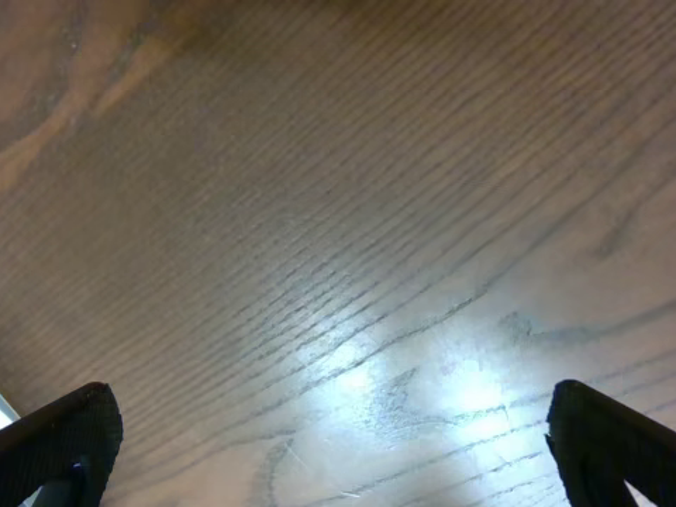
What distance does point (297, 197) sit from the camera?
20.2 cm

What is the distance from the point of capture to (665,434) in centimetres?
7.1

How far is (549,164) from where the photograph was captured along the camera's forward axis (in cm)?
19.3

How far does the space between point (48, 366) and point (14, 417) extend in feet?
0.13

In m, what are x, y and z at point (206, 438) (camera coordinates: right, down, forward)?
(-0.071, 0.100, 0.245)

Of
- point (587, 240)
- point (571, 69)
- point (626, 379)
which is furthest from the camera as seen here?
point (626, 379)

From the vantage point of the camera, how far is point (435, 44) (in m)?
0.18

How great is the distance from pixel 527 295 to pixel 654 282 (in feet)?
0.18

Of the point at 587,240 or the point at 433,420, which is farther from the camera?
the point at 433,420

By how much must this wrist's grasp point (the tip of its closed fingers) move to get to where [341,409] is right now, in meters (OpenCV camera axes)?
(0.005, 0.046, 0.140)

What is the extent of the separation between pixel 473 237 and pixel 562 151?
0.05 m

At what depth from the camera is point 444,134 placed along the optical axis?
19.1cm

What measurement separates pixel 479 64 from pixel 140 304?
0.19 metres

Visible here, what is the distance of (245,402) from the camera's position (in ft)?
0.78

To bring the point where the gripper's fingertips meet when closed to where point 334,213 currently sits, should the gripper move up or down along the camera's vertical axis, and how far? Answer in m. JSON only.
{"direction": "up", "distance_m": 0.052}

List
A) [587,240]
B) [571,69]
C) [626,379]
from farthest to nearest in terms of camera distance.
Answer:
[626,379] → [587,240] → [571,69]

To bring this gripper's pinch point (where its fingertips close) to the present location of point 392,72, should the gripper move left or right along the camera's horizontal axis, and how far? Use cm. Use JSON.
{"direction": "right", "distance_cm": 2.5}

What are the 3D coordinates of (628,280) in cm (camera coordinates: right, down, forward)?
(13.0, 1.2, 20.7)

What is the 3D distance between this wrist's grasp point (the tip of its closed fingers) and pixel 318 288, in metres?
0.12

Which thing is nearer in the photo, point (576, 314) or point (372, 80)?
point (372, 80)

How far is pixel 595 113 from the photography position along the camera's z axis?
0.19m

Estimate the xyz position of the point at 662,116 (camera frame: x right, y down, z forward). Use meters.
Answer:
(0.131, -0.055, 0.186)

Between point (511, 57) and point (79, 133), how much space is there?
0.18 meters

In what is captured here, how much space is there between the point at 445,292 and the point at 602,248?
0.230 feet

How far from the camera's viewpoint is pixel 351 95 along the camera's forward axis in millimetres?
188

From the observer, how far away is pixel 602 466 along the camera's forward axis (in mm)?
83

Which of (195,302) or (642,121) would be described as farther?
(195,302)
